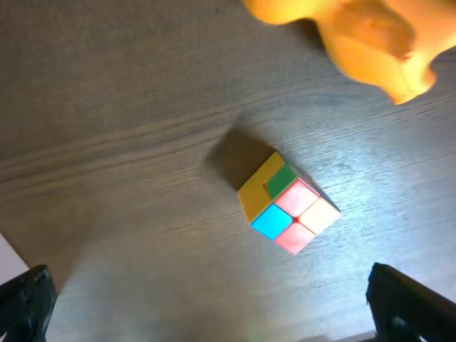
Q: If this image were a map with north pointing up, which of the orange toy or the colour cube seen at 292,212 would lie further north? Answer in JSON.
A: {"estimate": "the orange toy"}
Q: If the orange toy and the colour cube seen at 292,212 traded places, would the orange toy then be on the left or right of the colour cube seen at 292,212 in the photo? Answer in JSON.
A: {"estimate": "left"}
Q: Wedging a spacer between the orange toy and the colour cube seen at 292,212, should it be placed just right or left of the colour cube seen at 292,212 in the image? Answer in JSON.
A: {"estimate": "right"}
